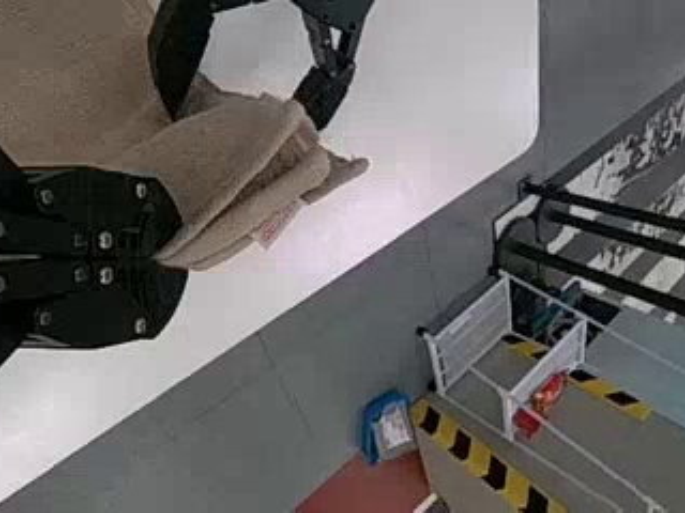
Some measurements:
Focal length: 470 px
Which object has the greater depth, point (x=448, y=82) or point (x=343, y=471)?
Point (x=343, y=471)
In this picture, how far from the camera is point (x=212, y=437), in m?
1.59m
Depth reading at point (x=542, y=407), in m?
1.91m
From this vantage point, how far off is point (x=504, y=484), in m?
1.89m
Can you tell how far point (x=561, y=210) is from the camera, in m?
2.45m
